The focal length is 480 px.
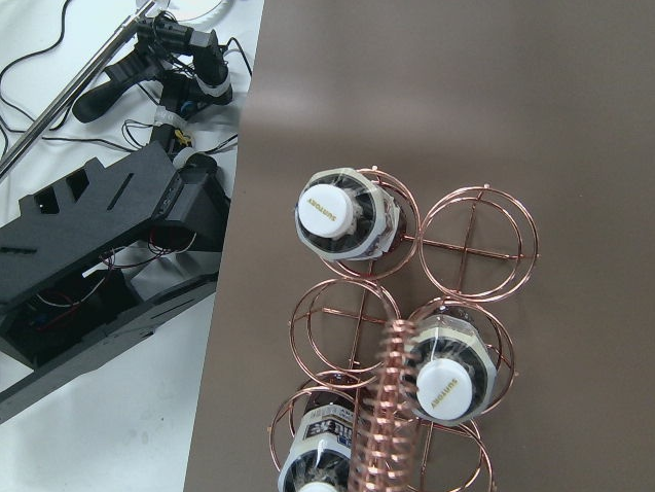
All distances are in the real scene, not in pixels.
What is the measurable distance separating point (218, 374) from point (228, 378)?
0.012 m

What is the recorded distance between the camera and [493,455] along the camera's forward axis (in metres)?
0.461

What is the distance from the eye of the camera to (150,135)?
0.637 metres

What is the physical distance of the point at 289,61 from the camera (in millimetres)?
511

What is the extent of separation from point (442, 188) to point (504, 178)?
0.195 ft

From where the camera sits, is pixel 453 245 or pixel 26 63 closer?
pixel 453 245

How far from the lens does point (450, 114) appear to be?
0.479 m

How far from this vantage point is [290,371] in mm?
501

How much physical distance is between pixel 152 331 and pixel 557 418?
1.567 feet

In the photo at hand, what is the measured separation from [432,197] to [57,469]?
619 millimetres

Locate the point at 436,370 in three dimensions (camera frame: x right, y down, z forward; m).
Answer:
(0.066, 0.075, 0.289)

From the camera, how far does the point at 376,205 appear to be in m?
0.328

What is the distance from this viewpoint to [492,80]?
47.3 centimetres

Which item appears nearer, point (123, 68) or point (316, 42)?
point (316, 42)

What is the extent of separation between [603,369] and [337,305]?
258mm

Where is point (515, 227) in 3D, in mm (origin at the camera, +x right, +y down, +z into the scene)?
(183, -17, 464)

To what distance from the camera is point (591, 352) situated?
449 millimetres

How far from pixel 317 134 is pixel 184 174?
0.161 m

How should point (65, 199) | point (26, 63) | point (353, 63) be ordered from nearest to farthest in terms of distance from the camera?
1. point (353, 63)
2. point (65, 199)
3. point (26, 63)

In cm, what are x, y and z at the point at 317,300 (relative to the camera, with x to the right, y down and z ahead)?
(-1.1, 5.6, 49.9)

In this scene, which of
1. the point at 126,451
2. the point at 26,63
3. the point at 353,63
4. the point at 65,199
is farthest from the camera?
the point at 26,63

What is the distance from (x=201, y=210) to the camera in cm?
51.4

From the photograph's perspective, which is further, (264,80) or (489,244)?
(264,80)
